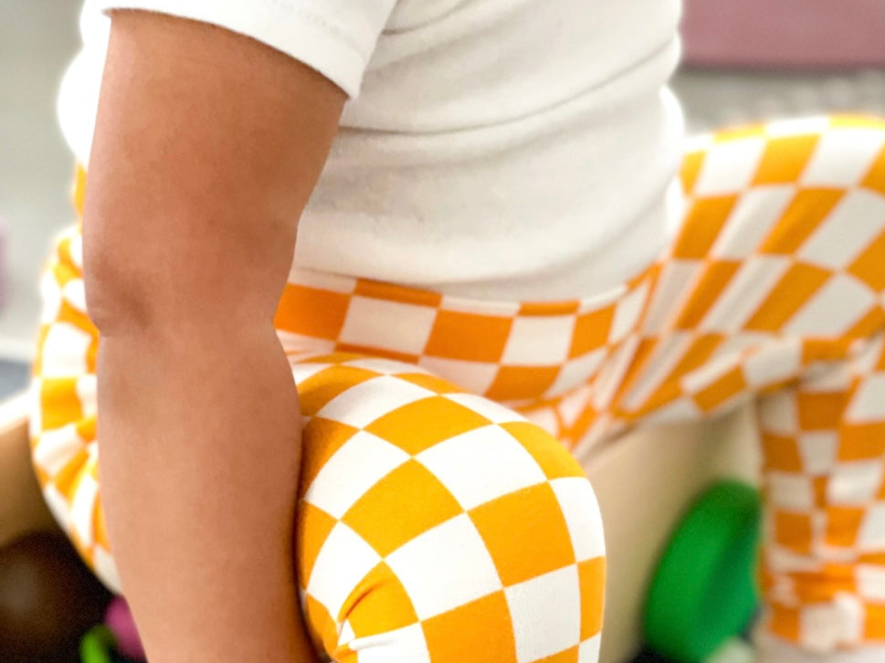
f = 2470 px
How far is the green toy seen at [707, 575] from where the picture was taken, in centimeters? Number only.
81.5
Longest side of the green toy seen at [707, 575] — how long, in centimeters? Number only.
6.3
